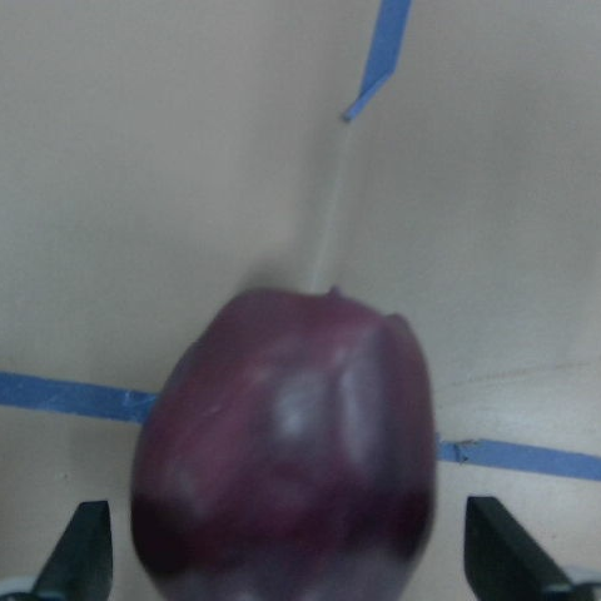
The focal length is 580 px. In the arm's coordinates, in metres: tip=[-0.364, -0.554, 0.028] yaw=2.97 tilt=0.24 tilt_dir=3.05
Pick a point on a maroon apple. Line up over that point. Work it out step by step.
Maroon apple: at (283, 470)
Going straight down, the gripper lands at: (283, 511)
Gap right in the picture ≈ -0.003 m
Gap up in the picture ≈ 0.015 m
Picture right, in the arm's axes = (cos(yaw), sin(yaw)) = (cos(2.97), sin(2.97)) = (-0.985, 0.171)
Picture up, in the arm's axes = (-sin(yaw), cos(yaw)) = (-0.171, -0.985)
Move = gap right × picture right + gap up × picture up = -0.003 × (-0.985, 0.171) + 0.015 × (-0.171, -0.985) = (0.000, -0.015) m
New position = tip + move = (-0.364, -0.554) + (0.000, -0.015) = (-0.364, -0.569) m
Distance to move = √(0.000² + (-0.015)²) = 0.015 m
Lined up to begin with (within 0.02 m)? 0.015 < 0.02, so yes
